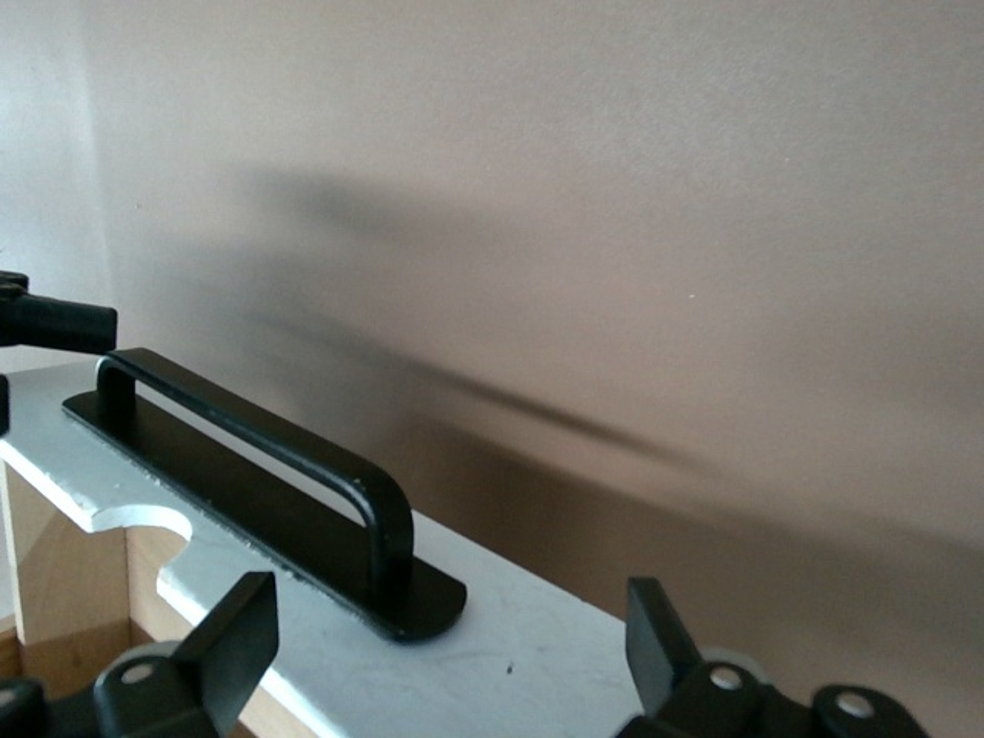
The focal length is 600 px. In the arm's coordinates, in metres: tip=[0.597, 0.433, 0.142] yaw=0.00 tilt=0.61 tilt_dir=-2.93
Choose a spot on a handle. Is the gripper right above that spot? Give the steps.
Handle: pixel (315, 457)
Going straight down, the gripper lands at: (639, 439)
Offset right in the image ≈ -0.044 m
Offset up in the image ≈ 0.031 m (measured in the arm's xy plane; from this camera angle, the point appears below the landing spot)
Image right, in the arm's axes = (cos(yaw), sin(yaw)) = (cos(0.00), sin(0.00)) = (1.000, 0.000)
Image up, in the arm's axes = (-sin(yaw), cos(yaw)) = (0.000, 1.000)
Move = offset right × image right + offset up × image up = -0.044 × (1.000, 0.000) + 0.031 × (0.000, 1.000) = (-0.044, 0.031) m
Target = tip + move = (0.597, 0.433) + (-0.044, 0.031) = (0.553, 0.464) m
Length of the move = √((-0.044)² + 0.031²) = 0.054 m
Lined up (within 0.02 m)? 0.054 ≥ 0.02, so no
